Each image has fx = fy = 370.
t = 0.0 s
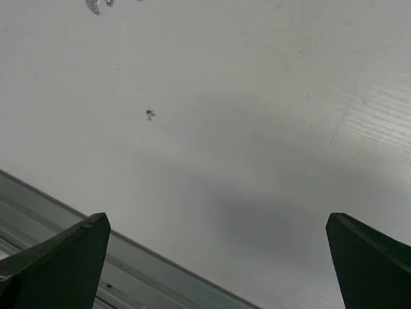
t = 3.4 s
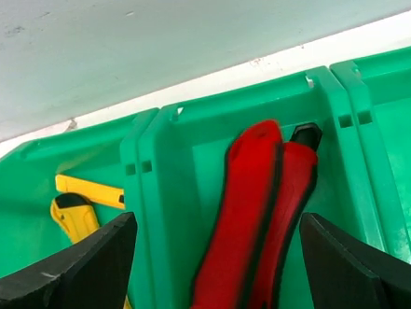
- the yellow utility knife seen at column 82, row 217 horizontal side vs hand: left
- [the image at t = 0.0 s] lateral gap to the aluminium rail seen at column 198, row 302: left 17 millimetres
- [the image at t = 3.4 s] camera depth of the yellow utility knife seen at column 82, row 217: 280 millimetres
